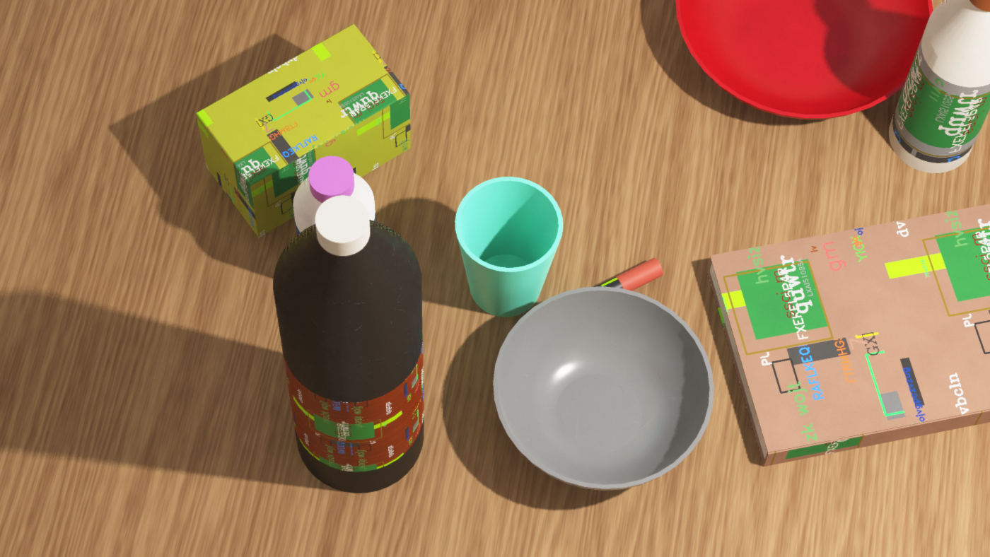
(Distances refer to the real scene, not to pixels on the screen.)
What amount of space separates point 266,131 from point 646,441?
340mm

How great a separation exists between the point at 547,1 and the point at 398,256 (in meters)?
0.449

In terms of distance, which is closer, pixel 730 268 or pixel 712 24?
pixel 730 268

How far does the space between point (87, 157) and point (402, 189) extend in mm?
232

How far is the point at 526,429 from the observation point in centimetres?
145.0

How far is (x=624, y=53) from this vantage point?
1.609 m

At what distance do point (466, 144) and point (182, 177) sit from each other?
0.685ft

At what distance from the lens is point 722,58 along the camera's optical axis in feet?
5.238

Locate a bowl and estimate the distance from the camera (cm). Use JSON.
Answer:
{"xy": [603, 388], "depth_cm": 148.0}

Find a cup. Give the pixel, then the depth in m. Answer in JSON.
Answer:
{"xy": [508, 239], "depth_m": 1.510}

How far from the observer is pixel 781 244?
59.52 inches

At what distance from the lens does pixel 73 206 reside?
1.539m

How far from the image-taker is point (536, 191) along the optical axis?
1.452 metres

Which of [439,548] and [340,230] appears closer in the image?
[340,230]

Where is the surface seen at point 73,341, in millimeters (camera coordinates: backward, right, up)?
(-1490, -295, -44)

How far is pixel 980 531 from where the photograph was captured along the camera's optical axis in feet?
4.735

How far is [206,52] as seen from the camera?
1.600m

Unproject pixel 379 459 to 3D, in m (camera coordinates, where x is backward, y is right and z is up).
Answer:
(-1.397, -0.076, -0.119)

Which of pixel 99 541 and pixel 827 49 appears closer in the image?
pixel 99 541
